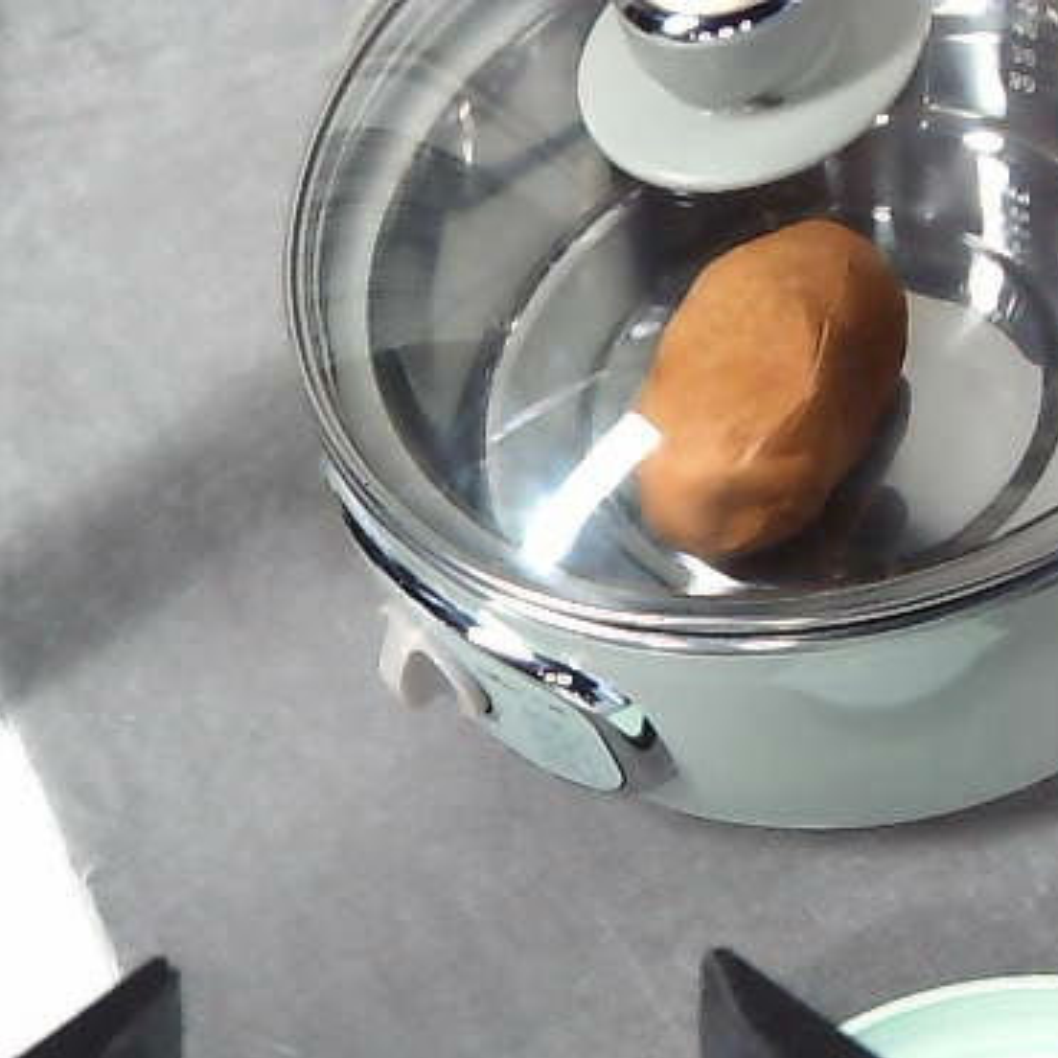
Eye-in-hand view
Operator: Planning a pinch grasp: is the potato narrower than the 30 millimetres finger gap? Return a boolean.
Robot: false
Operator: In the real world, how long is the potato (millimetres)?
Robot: approx. 89 millimetres
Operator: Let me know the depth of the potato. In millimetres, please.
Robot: approx. 315 millimetres
